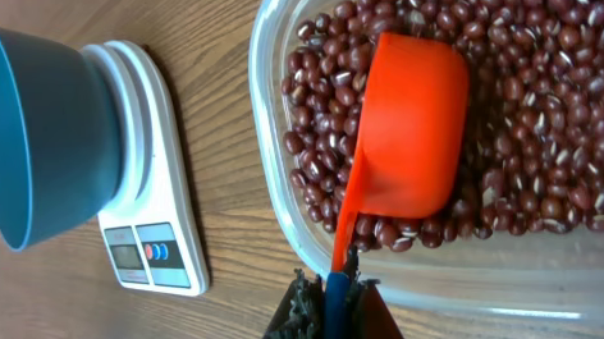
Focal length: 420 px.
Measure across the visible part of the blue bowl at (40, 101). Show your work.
Real size ≈ 13.7 cm
Edges: (32, 37), (60, 232)
Apparent size = sqrt((60 - 32)^2 + (232 - 37)^2) = 197 px
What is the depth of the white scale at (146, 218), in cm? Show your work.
Real size ≈ 21.5 cm
Edges: (109, 41), (163, 292)
Apparent size = sqrt((163 - 109)^2 + (292 - 41)^2) = 257 px
Depth = focal length * real size / apparent size = 420 * 21.5 / 257 = 35.1 cm
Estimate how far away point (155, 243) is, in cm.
34.0
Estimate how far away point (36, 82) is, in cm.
26.2
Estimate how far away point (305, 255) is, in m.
0.145
